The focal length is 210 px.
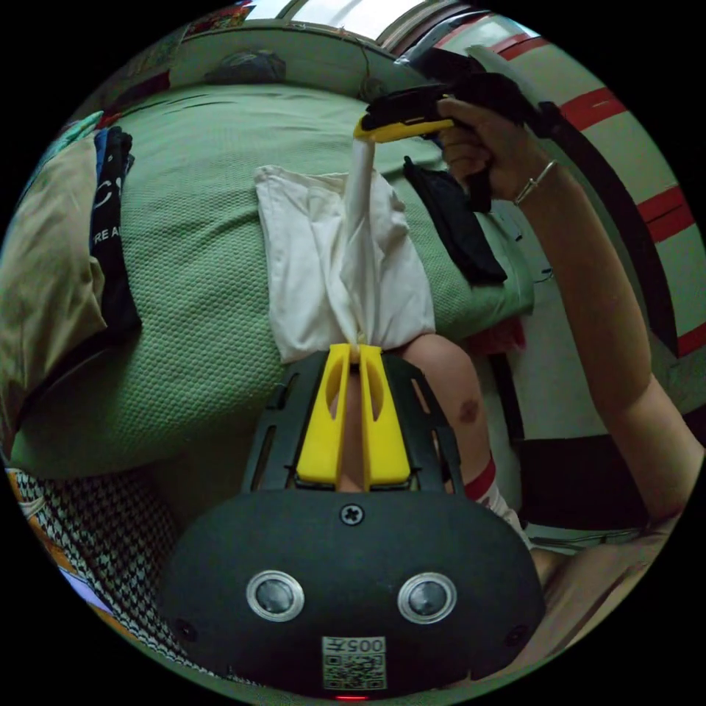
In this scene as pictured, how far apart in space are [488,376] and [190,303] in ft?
5.884

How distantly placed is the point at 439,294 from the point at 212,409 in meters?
0.460

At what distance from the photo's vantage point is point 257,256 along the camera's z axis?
260 millimetres

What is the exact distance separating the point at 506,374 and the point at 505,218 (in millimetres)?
1171

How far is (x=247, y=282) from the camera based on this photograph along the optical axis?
25.0cm

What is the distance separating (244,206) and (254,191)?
1.72 inches

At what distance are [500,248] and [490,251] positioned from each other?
217mm

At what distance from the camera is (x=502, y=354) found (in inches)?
54.04

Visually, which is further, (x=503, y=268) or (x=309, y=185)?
(x=503, y=268)

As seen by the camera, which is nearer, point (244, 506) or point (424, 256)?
point (244, 506)

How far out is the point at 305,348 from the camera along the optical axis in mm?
253

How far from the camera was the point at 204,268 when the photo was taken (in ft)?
0.736

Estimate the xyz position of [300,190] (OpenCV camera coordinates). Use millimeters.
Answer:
(-105, -312, 298)

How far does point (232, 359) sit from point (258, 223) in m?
0.225

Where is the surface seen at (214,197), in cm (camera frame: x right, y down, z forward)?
(-23.7, -26.8, 22.8)

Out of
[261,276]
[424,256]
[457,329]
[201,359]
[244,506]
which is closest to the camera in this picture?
[244,506]

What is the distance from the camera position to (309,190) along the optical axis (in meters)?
0.307

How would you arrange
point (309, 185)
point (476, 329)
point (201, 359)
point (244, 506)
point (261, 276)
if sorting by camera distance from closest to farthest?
point (244, 506) < point (201, 359) < point (261, 276) < point (309, 185) < point (476, 329)

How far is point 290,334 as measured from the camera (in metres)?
0.247

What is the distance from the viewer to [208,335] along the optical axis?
22.5 centimetres

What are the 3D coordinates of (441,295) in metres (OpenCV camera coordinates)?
(0.186, -0.139, 0.417)

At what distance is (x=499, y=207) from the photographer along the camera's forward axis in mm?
979

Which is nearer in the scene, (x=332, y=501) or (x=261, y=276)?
(x=332, y=501)
